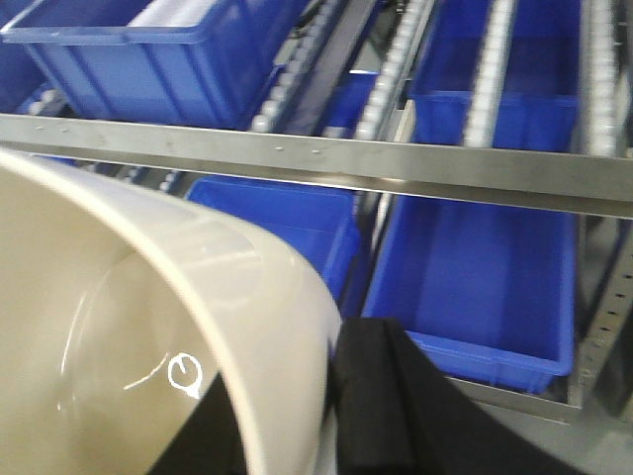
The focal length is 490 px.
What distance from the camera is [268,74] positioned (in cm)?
86.9

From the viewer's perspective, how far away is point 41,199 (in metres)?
0.137

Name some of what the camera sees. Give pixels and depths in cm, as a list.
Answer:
- cream tub (148, 326): 17.0 cm

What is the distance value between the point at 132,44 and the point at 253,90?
0.702 ft

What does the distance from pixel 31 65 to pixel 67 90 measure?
0.729ft

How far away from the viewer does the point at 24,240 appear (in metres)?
0.138

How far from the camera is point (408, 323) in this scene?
3.529 ft

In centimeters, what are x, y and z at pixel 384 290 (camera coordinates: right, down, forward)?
(14.6, 14.8, 105.5)

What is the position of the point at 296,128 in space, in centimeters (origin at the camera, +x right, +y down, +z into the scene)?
(-2.9, -13.7, 72.3)

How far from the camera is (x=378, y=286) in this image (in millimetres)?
1014

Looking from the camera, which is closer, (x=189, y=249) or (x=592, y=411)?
(x=189, y=249)

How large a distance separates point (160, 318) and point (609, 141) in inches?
22.97

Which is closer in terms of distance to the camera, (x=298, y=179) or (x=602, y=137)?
(x=602, y=137)

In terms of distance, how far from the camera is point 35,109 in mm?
877

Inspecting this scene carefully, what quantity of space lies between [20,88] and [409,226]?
2.856ft

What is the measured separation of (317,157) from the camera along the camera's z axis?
0.662 meters

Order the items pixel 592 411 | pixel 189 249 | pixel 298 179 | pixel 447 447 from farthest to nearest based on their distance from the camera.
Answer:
pixel 592 411, pixel 298 179, pixel 189 249, pixel 447 447

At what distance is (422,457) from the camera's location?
70mm
